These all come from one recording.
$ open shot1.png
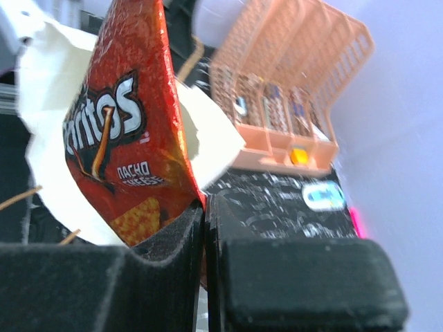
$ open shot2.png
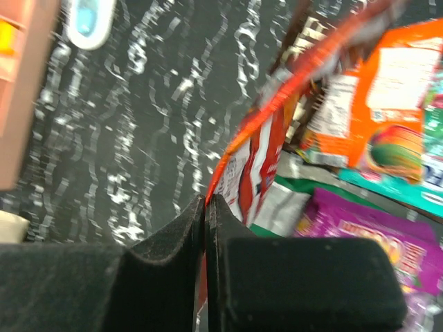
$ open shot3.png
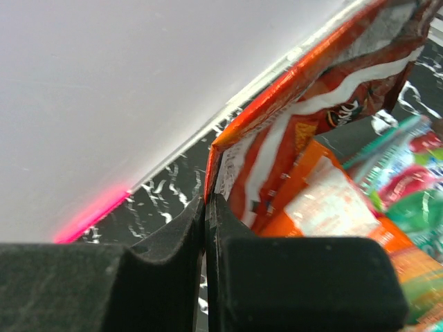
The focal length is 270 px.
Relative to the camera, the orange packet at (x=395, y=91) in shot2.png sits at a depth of two hundred sixty-seven millimetres.
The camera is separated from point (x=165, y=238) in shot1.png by eighty-four millimetres.
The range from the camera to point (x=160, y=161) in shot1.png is one hundred twenty-four millimetres.
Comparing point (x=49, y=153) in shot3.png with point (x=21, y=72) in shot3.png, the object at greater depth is point (x=49, y=153) in shot3.png.
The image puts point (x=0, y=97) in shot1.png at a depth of four hundred seventy-four millimetres.
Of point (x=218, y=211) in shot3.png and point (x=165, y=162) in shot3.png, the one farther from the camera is point (x=165, y=162) in shot3.png.
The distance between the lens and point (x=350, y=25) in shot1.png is six hundred seventy-six millimetres.
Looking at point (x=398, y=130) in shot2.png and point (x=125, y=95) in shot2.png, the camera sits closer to point (x=398, y=130) in shot2.png.
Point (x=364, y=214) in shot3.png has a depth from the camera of two hundred sixteen millimetres.
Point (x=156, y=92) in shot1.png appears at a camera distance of one hundred thirteen millimetres.
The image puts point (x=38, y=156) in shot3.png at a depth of three hundred thirty millimetres.
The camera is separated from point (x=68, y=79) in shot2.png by four hundred thirteen millimetres.
